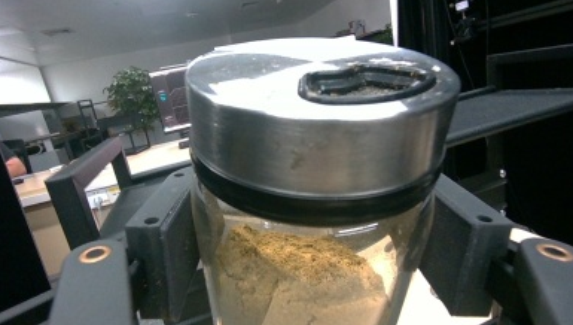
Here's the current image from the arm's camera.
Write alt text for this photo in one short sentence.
A clear shaker jar of brown powder with a metal lid sits between black gripper fingers in an office-like room.

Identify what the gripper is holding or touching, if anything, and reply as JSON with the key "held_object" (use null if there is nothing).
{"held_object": "clear jar of brown powder with a silver metal lid"}

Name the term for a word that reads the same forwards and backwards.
A palindrome

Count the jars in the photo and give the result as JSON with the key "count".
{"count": 1}

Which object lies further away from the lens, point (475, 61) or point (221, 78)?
point (475, 61)

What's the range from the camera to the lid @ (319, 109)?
about 5.8 cm

